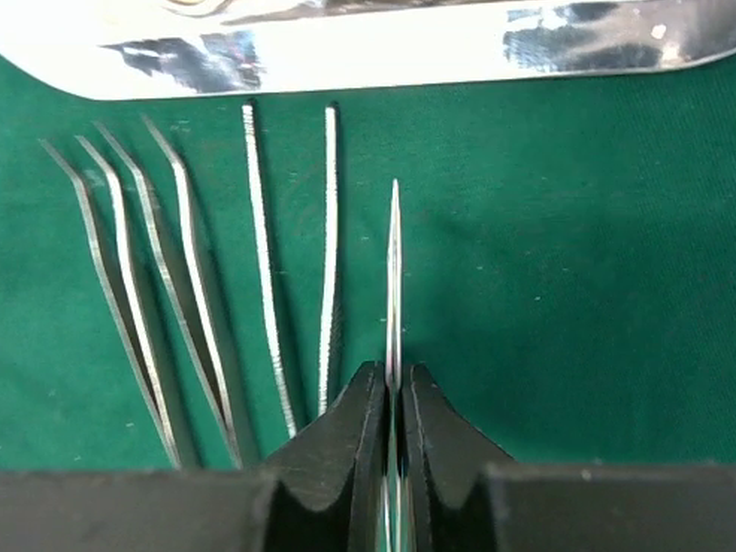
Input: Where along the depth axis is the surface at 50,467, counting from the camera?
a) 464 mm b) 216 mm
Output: b
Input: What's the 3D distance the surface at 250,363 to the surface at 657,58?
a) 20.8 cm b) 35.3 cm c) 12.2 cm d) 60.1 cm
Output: c
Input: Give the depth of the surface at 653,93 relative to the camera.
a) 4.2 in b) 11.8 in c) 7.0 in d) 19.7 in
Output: a
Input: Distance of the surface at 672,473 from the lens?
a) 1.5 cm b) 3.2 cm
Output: b
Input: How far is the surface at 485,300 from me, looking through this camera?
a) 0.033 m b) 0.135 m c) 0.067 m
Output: b
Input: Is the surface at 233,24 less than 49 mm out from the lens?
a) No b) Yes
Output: a
